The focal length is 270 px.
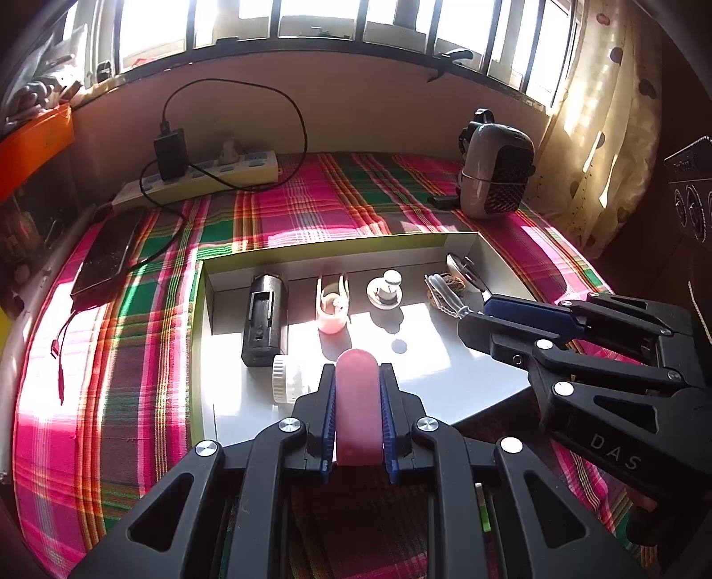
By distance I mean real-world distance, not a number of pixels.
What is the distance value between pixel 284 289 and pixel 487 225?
0.288 meters

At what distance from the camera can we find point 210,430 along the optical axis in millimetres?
123

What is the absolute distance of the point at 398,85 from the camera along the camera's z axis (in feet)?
1.232

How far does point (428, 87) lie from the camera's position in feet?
1.268

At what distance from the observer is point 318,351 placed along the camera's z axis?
0.177 meters

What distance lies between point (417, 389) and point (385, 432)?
0.276 ft

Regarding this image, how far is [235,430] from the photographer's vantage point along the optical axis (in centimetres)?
13.4

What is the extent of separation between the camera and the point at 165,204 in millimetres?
291

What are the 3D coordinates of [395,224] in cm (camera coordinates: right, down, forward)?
(4.3, -8.5, 29.0)

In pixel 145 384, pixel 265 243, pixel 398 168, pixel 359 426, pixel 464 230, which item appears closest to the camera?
pixel 359 426

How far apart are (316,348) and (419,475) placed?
123mm

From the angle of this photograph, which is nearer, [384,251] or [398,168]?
[384,251]

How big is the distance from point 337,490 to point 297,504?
23 millimetres

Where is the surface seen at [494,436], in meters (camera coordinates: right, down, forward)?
(0.090, 0.088, 0.148)

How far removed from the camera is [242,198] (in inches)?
11.99

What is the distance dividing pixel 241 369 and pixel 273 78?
0.434 meters

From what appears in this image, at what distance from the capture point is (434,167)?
45.9 cm

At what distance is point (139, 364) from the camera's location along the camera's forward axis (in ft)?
0.493

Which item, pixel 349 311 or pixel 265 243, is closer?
pixel 349 311

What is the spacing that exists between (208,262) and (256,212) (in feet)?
0.426

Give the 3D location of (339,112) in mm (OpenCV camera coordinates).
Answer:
(-30, -331, 395)

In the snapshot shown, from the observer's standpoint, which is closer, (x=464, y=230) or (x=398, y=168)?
(x=464, y=230)

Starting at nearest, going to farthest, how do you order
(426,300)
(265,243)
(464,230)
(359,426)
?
(359,426) < (426,300) < (265,243) < (464,230)
